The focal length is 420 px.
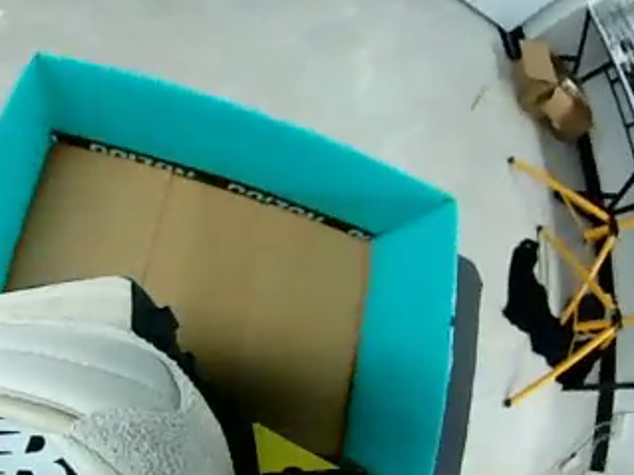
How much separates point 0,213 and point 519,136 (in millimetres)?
2603

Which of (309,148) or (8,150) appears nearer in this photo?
(8,150)

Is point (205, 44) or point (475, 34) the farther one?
point (475, 34)

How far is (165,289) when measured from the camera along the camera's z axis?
0.394m

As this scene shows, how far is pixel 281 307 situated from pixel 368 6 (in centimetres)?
199.5

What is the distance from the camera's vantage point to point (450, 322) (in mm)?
363

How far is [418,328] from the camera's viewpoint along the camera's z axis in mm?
398

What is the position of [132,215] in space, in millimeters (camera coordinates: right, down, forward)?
(-184, -25, 395)

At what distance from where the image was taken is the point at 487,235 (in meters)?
1.883

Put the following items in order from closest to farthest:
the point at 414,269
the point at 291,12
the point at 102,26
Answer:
the point at 414,269, the point at 102,26, the point at 291,12

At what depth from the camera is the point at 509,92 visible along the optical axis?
95.05 inches

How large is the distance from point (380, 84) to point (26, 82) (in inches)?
67.71

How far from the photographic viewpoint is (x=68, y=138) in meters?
0.367

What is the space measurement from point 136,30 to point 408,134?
1178mm

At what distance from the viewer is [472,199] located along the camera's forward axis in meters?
1.885

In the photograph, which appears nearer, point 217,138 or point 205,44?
point 217,138

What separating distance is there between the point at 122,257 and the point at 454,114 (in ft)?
6.449

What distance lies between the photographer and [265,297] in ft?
1.451

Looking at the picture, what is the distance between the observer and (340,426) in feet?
1.460

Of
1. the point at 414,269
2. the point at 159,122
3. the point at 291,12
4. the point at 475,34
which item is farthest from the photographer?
the point at 475,34

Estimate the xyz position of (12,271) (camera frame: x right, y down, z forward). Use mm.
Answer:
(-286, 27, 324)

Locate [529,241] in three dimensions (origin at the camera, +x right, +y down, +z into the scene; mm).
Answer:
(1147, -5, 2049)

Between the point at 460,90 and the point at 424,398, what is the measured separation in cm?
209.6
